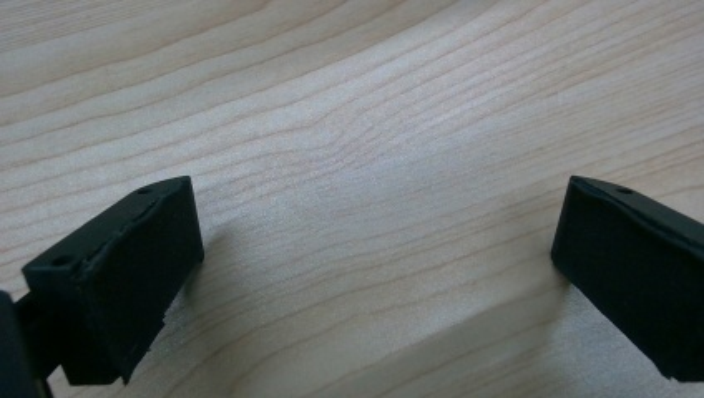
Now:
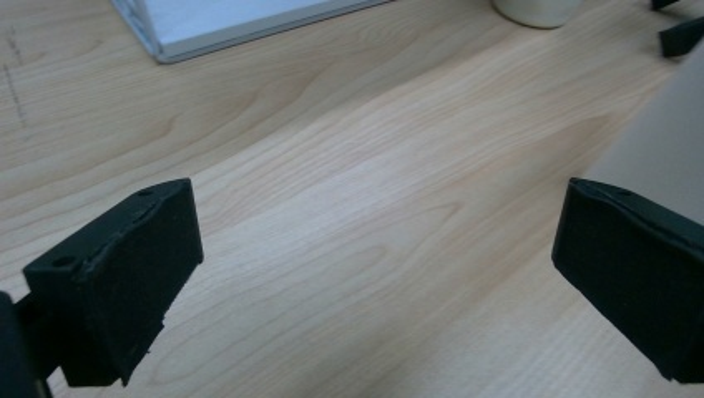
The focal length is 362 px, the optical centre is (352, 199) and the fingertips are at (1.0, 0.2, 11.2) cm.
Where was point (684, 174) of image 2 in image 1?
out of view
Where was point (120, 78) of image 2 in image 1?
out of view
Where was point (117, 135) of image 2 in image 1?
[195, 3]
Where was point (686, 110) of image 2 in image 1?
out of view
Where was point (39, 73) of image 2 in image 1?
out of view
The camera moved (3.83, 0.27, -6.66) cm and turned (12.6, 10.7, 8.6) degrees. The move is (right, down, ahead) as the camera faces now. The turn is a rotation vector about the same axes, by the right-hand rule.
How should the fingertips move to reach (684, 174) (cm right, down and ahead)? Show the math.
Match in image 1: out of view, so can't triangulate
Depth ≈ 13.9 cm
Right of the camera ≈ 12.9 cm
Down from the camera ≈ -1.0 cm
From the fingertips = (right, down, depth) - fingertips = (12.9, -1.0, 13.9) - (1.0, 0.2, 11.2) = (11.9, -1.2, 2.7) cm
Is that point where the fingertips would close? no
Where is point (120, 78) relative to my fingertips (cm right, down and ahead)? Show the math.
Match in image 1: out of view, so can't triangulate
Depth ≈ 21.9 cm
Right of the camera ≈ -14.2 cm
Down from the camera ≈ -7.4 cm
From the fingertips = (right, down, depth) - fingertips = (-14.2, -7.4, 21.9) - (1.0, 0.2, 11.2) = (-15.2, -7.6, 10.7) cm
Is that point where the fingertips would close? no
